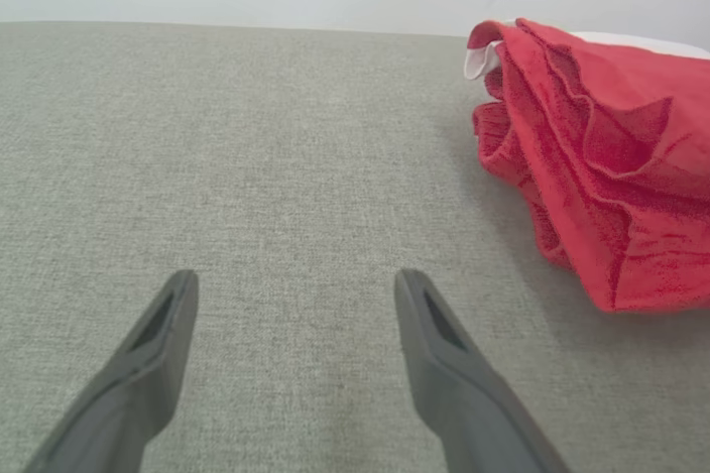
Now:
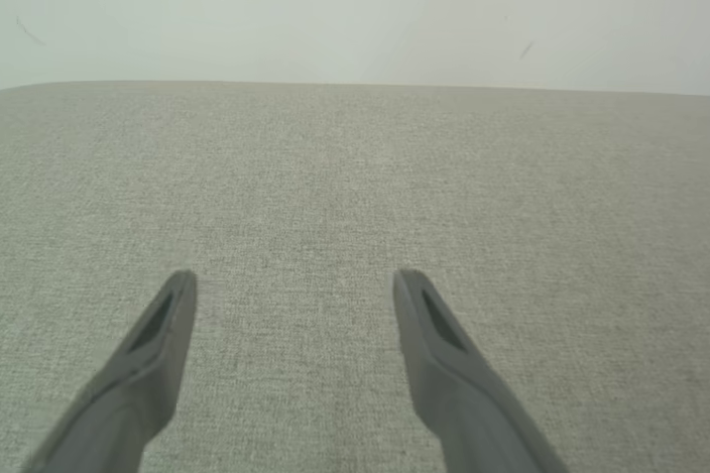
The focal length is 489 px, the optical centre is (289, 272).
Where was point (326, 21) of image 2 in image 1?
out of view
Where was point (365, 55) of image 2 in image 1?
[326, 3]
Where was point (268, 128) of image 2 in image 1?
[217, 67]
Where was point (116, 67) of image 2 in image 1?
[62, 9]
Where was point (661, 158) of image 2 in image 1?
hidden
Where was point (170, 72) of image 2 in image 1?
[121, 15]
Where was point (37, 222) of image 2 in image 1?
out of view
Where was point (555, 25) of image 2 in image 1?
out of view
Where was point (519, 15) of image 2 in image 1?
out of view
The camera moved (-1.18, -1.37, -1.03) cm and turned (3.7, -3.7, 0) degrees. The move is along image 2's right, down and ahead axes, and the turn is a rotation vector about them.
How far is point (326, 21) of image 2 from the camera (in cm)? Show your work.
In image 1: out of view, so can't triangulate
Depth by eye: about 57.0 cm
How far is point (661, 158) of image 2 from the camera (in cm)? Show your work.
In image 1: hidden, so can't triangulate
Depth by eye: about 31.3 cm
